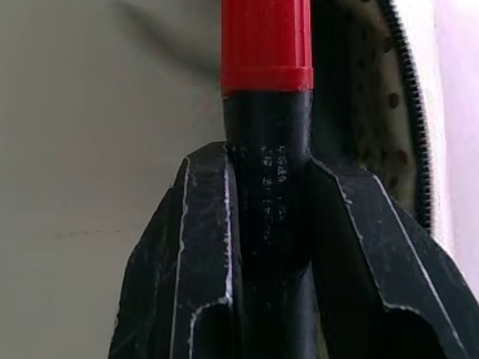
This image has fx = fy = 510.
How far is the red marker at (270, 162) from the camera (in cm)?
9.0
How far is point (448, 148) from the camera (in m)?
0.28
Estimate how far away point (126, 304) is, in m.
0.06
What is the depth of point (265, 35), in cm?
9.1
